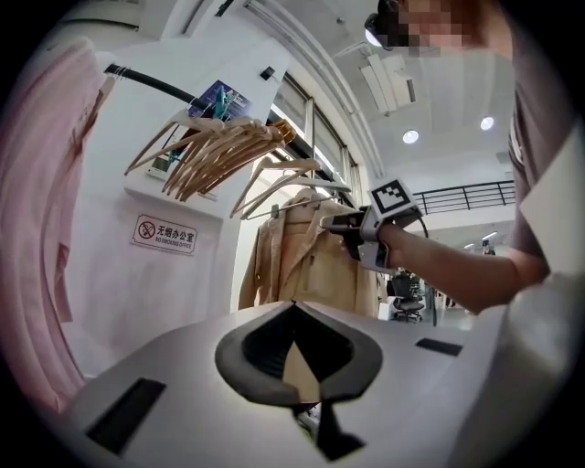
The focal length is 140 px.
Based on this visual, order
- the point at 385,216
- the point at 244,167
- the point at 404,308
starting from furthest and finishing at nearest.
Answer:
the point at 404,308 > the point at 244,167 > the point at 385,216

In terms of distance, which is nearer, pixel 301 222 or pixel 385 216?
pixel 385 216

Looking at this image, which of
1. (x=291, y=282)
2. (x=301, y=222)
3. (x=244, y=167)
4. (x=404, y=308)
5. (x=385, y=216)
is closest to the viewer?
(x=385, y=216)

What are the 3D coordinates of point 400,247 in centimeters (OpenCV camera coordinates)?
(18.3, 2.3, 19.8)

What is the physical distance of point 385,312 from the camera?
2.135 metres

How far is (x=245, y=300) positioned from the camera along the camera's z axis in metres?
0.551

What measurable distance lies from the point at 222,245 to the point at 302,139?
5.821 feet

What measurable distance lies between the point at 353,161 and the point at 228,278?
16.220ft

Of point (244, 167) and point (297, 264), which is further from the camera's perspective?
point (244, 167)

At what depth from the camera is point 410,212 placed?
0.640ft

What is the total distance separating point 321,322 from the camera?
75 mm

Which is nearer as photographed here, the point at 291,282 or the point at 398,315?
the point at 291,282

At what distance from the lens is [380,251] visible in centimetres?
21.7

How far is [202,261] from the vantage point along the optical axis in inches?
20.71

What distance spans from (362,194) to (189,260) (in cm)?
443.1

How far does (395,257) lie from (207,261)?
2.122 feet

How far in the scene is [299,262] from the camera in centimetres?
43.3

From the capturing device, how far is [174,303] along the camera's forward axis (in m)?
0.416

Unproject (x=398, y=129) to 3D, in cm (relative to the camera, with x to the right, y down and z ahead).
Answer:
(333.7, -328.5, 306.3)

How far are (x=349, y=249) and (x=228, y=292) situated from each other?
55.8cm

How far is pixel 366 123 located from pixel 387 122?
0.922 m

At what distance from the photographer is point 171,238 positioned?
44.5cm

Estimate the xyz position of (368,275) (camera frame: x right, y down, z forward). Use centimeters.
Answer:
(20.4, 11.2, 33.4)
